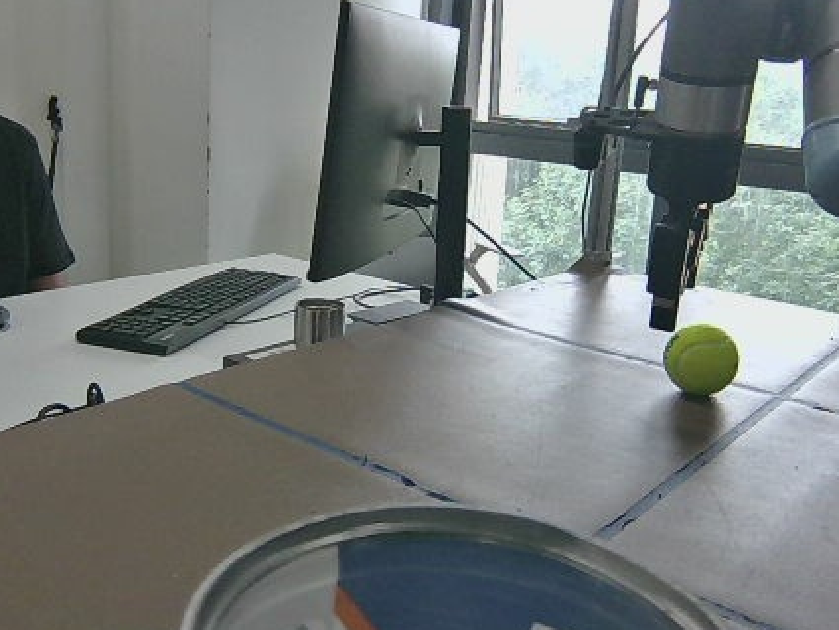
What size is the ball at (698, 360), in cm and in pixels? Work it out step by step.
Actual span ≈ 6.3 cm
Opposite edges: (664, 360), (737, 360)
Span in pixels = 737 - 664 = 73 px
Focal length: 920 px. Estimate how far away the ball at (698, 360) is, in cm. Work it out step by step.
Distance = focal length × actual span / span in pixels = 920 × 6.3 / 73 = 79.4 cm
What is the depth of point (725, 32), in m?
0.654
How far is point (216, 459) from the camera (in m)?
0.667
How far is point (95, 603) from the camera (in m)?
0.486
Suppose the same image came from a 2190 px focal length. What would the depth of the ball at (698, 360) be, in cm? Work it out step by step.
Distance = focal length × actual span / span in pixels = 2190 × 6.3 / 73 = 189.0 cm
